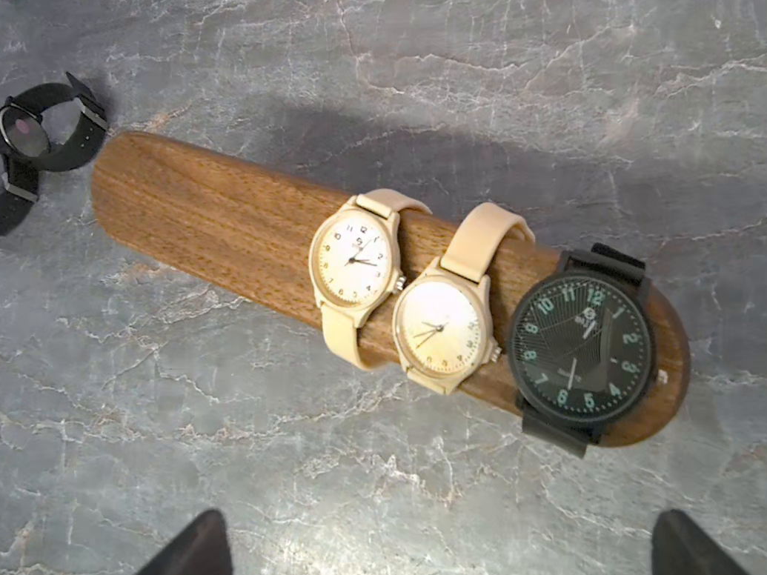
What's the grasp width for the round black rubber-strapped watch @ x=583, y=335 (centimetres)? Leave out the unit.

3.9

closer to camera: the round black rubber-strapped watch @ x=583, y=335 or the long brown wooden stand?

round black rubber-strapped watch

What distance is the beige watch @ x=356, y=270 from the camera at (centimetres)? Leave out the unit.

16.5

